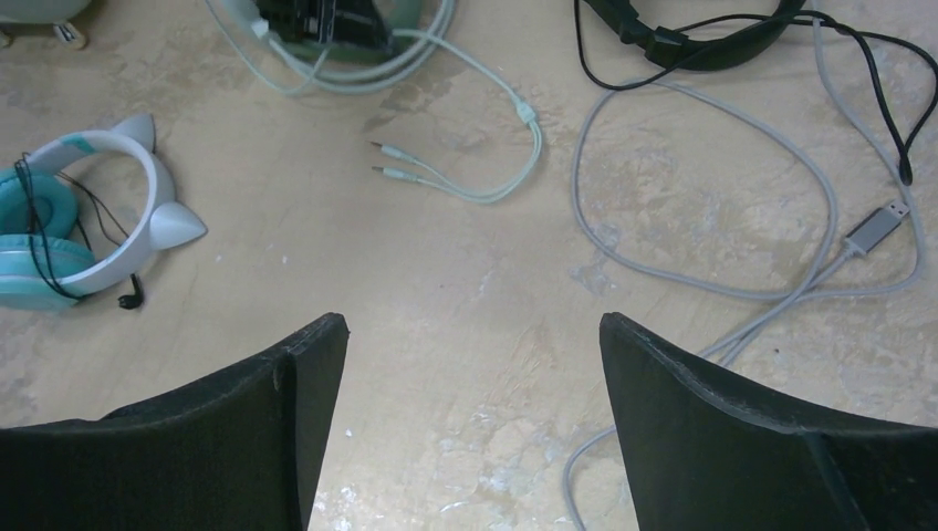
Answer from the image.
**Which side of the frame should the arm head for if it wants to touch the black headset: left or right?**
right

**Measured horizontally, which is nearer the left border of the photo: the USB plug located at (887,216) or the white cone-shaped ear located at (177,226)?**
the white cone-shaped ear

**To help a person at the camera spot the USB plug, should I tell them it's left or right of the black headset?**
right

